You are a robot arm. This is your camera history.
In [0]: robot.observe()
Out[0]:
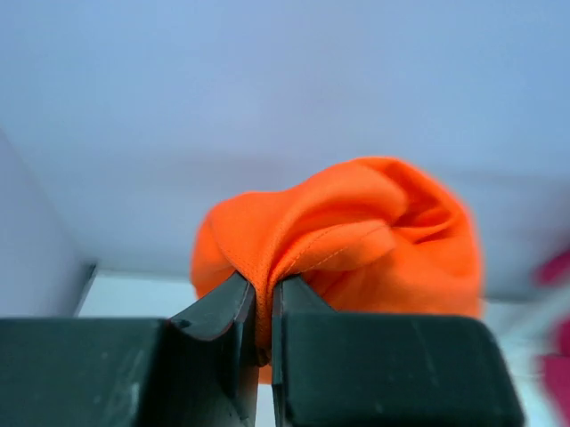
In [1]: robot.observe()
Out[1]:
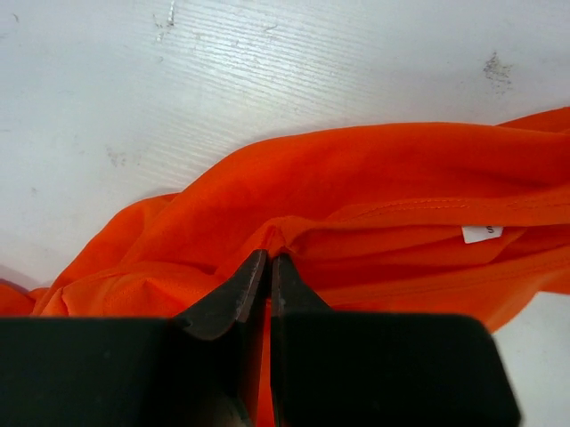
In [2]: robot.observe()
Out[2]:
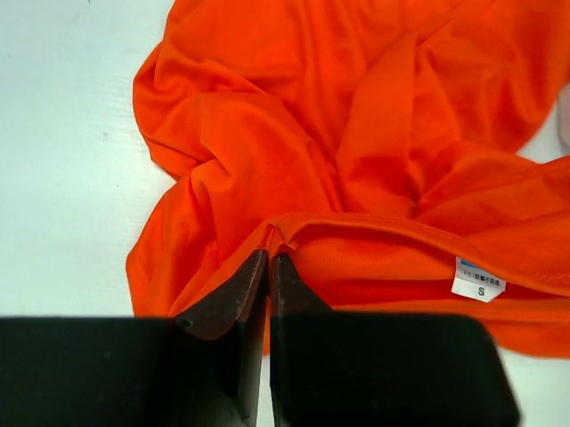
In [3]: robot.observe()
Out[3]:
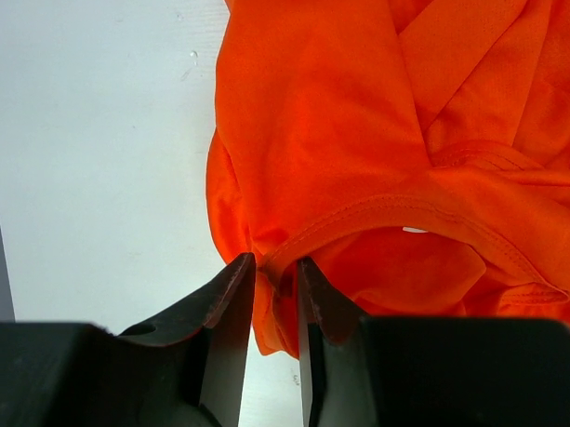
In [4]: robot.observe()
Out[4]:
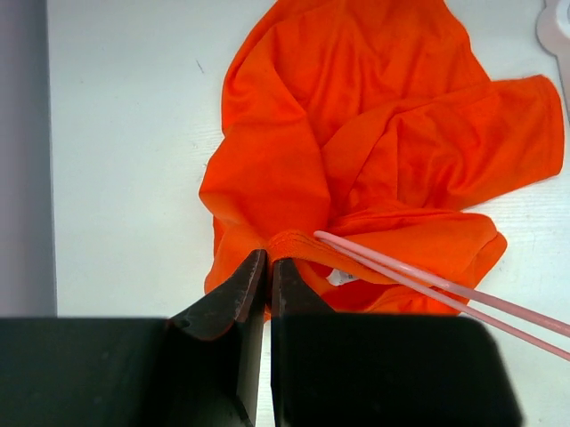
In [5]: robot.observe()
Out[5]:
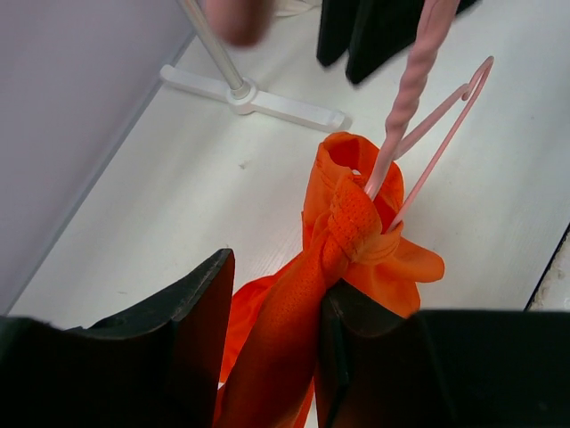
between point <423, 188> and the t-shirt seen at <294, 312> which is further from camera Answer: point <423, 188>
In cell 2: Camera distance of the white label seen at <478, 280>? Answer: 0.151 m
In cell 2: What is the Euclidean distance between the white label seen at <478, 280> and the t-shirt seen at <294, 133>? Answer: 0.134 m
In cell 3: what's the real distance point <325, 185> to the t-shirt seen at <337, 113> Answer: 0.039 m
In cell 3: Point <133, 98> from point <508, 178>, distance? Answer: 0.256 m
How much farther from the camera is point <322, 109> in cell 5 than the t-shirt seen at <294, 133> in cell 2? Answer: 0.320 m
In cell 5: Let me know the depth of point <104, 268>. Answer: 0.607 m
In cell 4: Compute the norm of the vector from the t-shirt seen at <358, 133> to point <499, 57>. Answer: 0.176 m
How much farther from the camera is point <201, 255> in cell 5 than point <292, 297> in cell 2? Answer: 0.466 m
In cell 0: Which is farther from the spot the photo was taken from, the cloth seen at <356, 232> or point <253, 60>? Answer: point <253, 60>
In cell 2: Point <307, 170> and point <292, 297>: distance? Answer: 0.136 m
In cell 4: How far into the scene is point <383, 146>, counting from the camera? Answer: 0.336 m
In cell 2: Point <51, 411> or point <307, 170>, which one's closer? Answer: point <51, 411>
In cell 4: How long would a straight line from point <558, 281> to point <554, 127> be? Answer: 0.154 m
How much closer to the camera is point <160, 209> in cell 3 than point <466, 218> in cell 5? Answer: 0.173 m
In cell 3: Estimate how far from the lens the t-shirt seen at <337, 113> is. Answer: 0.195 m
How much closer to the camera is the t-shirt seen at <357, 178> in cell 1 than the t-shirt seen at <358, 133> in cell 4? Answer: 0.162 m
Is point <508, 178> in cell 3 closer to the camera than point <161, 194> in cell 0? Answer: yes
